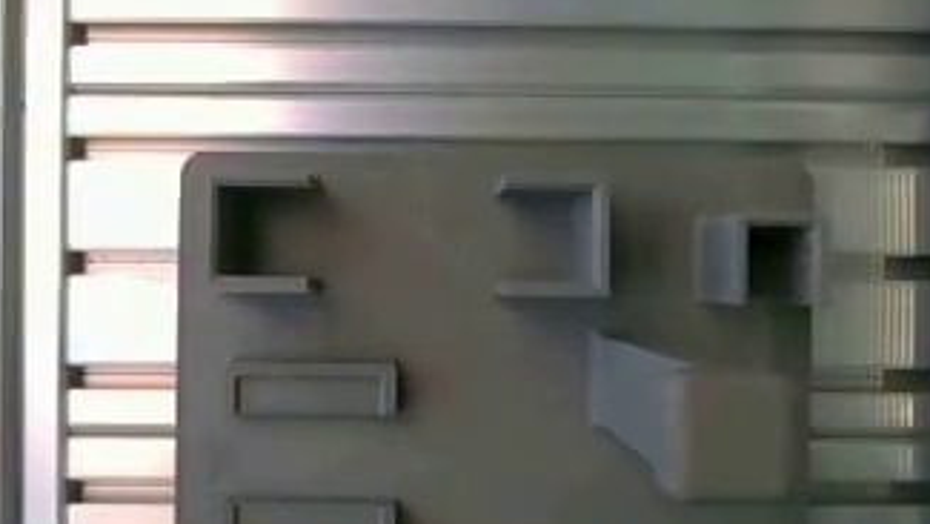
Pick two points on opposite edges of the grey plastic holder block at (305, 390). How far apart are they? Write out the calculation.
Real span ≈ 5.5 cm
Edges: (230, 390), (396, 390)
Span in pixels = 396 - 230 = 166 px
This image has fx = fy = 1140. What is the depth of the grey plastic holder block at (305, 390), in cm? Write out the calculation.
Distance from the camera = focal length · real span / span in pixels = 1140 · 5.5 / 166 = 37.8 cm
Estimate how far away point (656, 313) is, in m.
0.390
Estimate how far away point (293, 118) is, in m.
0.395
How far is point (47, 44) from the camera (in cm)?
39.3
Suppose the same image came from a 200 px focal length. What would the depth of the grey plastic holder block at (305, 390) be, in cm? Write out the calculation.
Distance from the camera = focal length · real span / span in pixels = 200 · 5.5 / 166 = 6.6 cm
